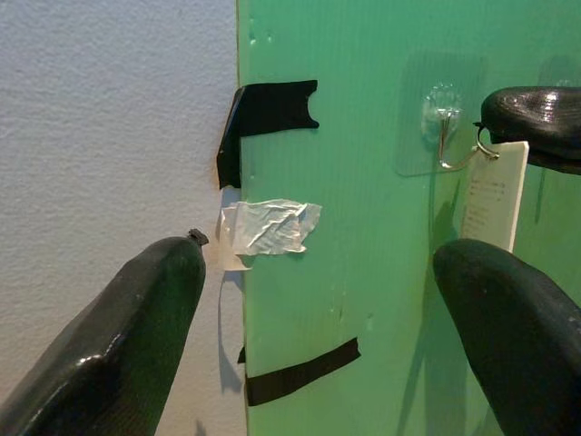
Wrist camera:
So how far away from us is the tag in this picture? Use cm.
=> 18
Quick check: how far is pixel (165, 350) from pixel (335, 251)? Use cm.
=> 13
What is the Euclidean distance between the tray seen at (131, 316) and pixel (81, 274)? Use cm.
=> Not visible.
